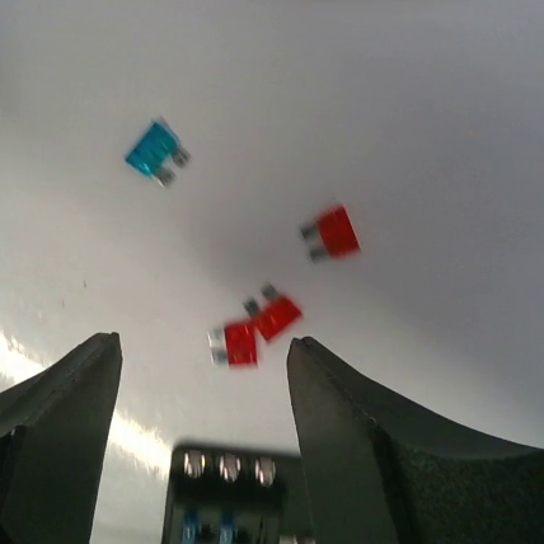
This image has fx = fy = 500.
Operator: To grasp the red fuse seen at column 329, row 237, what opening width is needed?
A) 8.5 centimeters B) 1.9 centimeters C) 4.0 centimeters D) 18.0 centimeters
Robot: B) 1.9 centimeters
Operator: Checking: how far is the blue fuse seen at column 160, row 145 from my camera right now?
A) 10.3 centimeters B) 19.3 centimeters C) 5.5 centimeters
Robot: B) 19.3 centimeters
